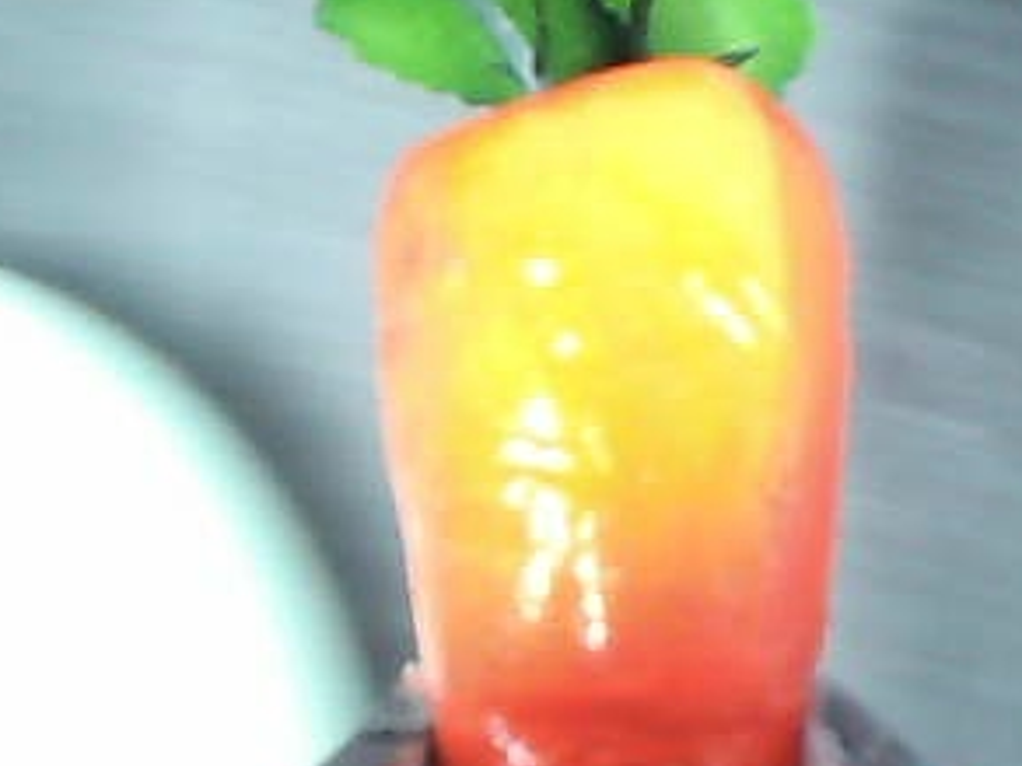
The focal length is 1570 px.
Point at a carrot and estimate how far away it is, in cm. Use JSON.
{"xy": [610, 306], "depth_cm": 11.0}
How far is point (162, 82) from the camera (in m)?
0.263
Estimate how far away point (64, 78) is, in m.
0.266
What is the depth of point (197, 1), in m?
0.267
